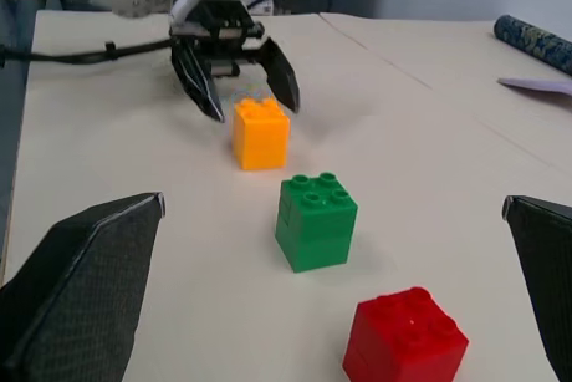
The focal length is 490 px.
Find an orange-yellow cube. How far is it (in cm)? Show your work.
Pixel: (262, 126)
Endpoints: (261, 102), (261, 168)
Apparent span = 168 - 102 = 66 px
True span ≈ 4.5 cm
Distance from the camera = focal length · true span / apparent span = 490 · 4.5 / 66 = 33.4 cm
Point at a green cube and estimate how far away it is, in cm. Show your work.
Pixel: (317, 212)
Endpoints: (309, 269), (322, 173)
Apparent span = √((322 - 309)² + (269 - 173)²) = 97 px
True span ≈ 5.1 cm
Distance from the camera = focal length · true span / apparent span = 490 · 5.1 / 97 = 25.8 cm
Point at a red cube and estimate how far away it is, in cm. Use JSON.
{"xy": [405, 349], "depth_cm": 17.2}
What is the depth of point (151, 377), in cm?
19.1
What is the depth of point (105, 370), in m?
0.073
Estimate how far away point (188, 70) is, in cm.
36.5
